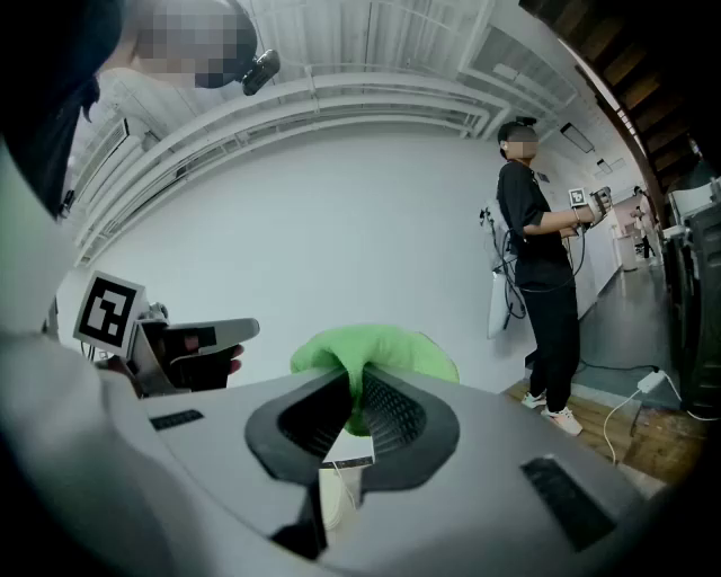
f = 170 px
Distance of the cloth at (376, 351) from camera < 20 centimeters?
yes
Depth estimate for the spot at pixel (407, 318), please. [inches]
about 40.7 inches
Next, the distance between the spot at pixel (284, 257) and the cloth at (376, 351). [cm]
about 111.9 centimeters
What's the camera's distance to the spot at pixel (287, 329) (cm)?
about 100.3 centimeters
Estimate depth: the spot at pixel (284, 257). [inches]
about 42.2 inches
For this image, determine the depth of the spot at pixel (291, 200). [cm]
about 114.0 centimeters
